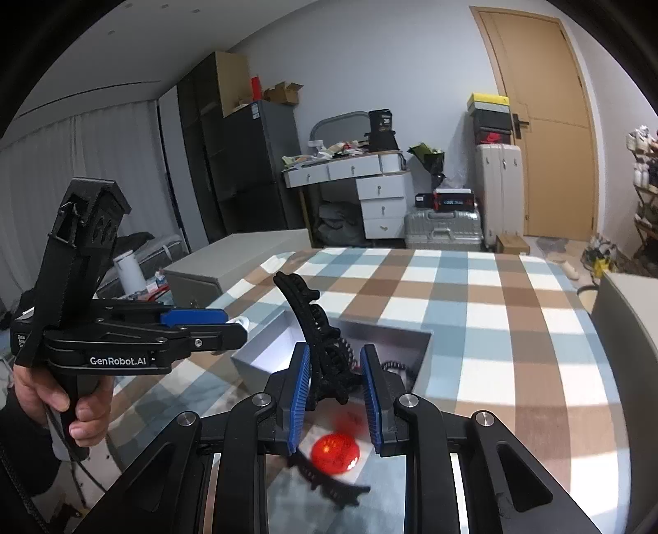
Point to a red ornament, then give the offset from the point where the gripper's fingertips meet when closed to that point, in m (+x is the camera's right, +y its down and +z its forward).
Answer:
(335, 450), offset (-0.001, 0.106, 0.056)

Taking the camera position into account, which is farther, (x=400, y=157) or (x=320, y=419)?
(x=400, y=157)

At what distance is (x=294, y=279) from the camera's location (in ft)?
0.53

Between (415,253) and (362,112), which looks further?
(362,112)

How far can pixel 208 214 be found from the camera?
2574 mm

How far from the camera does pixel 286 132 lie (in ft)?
6.44

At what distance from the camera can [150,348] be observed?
3.90 inches

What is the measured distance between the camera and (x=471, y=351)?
0.27 m

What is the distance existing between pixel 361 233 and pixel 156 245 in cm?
163.1

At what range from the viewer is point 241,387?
28.0 centimetres

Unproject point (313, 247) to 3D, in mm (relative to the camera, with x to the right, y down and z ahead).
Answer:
(-195, -339, 2213)

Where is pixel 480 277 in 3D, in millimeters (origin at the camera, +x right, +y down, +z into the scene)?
(267, -15, 416)

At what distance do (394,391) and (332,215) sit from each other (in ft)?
6.79

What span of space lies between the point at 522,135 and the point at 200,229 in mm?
3479

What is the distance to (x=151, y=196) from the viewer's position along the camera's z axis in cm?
250.1

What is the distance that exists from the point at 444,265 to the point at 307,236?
0.45 meters

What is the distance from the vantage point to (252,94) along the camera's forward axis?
1.94 m

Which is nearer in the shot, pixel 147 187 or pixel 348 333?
pixel 348 333
